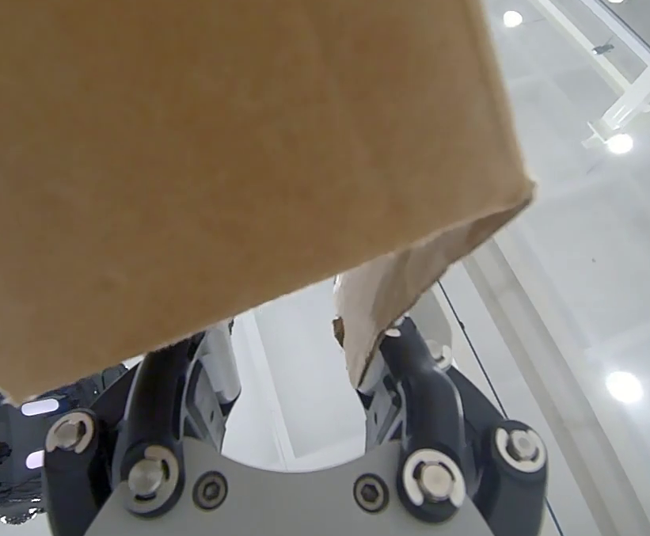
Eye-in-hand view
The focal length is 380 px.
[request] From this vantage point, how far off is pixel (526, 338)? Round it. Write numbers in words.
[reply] Three hundred seventy-three centimetres.
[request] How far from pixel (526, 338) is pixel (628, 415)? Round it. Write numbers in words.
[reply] Ninety-seven centimetres.
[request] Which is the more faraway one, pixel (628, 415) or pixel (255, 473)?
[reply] Pixel (628, 415).
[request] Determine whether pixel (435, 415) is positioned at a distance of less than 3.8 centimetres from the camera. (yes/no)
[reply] No.
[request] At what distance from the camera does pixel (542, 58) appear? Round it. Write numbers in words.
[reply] Four hundred sixteen centimetres.
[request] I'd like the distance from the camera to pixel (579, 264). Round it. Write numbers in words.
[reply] Three hundred seventy-three centimetres.
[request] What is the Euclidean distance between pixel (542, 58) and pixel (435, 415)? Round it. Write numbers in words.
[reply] Five hundred thirty-one centimetres.
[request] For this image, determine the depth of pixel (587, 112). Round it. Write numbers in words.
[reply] Three hundred ninety-four centimetres.
